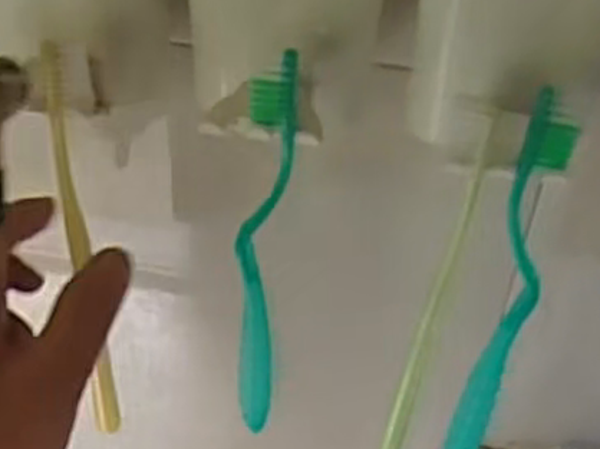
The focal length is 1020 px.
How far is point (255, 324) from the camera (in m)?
0.377
